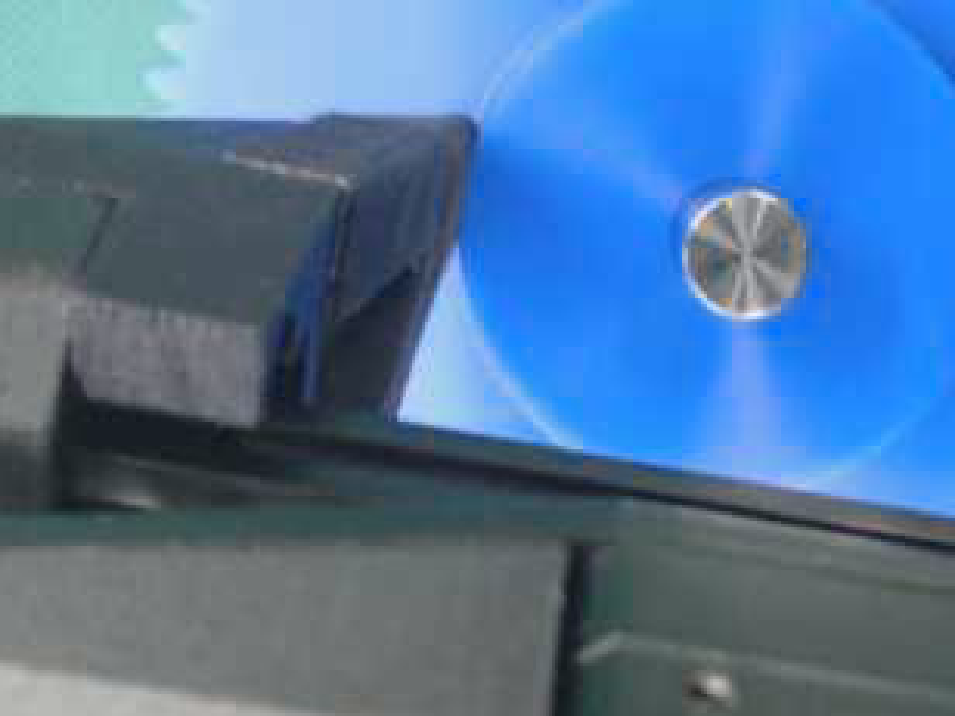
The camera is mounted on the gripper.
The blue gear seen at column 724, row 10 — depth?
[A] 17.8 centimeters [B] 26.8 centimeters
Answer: A
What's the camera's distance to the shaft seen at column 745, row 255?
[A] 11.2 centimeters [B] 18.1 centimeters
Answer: B
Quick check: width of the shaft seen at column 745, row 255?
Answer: 1.1 centimeters
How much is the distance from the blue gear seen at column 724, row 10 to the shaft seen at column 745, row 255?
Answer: 2.2 centimeters
